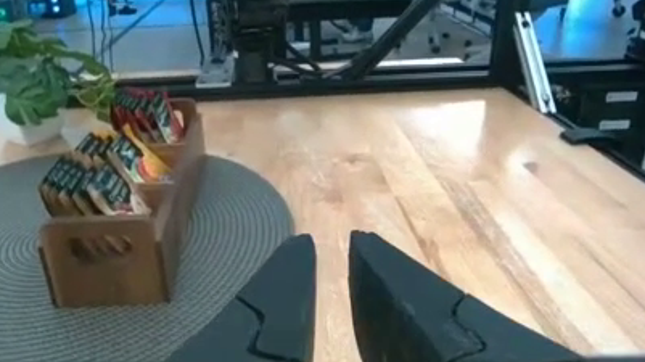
Measure the spot at pixel <97, 322> to the spot at pixel <274, 163>, straight line. Answer in cm. Tell me briefly. -> The distance from the spot at pixel <97, 322> to the spot at pixel <274, 163> is 26.2 centimetres.
please estimate depth for the spot at pixel <274, 163>
Answer in cm. Tell me briefly. -> Measured from the camera, the spot at pixel <274, 163> is 55.2 centimetres away.
How far into the scene is the spot at pixel <340, 271>, counting from the camera? Answer in cm. Tell me briefly. -> From the viewpoint of this photo, the spot at pixel <340, 271> is 39.1 centimetres away.
Depth check: is the spot at pixel <81, 61> in front of the spot at pixel <97, 322> from the camera's point of view? True or false? -> False.
depth check: the spot at pixel <102, 335> beyond the spot at pixel <565, 201>? True or false? -> False.
